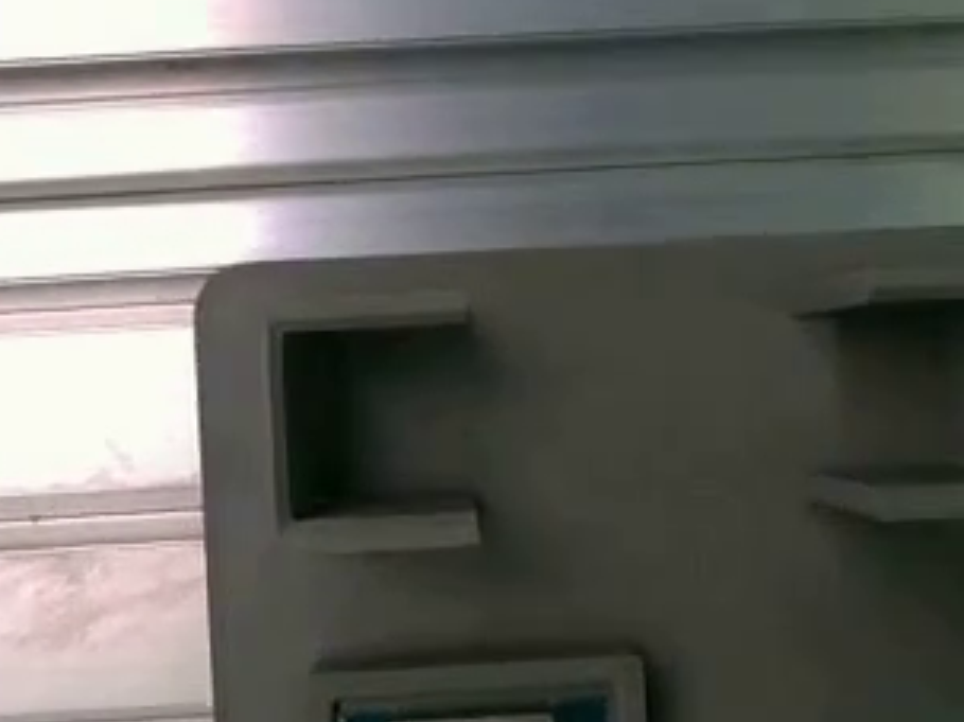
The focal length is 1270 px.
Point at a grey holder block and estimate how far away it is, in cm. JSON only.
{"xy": [959, 364], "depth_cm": 22.0}
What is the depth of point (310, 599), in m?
0.226
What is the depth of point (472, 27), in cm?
23.2
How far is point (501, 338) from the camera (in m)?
0.227
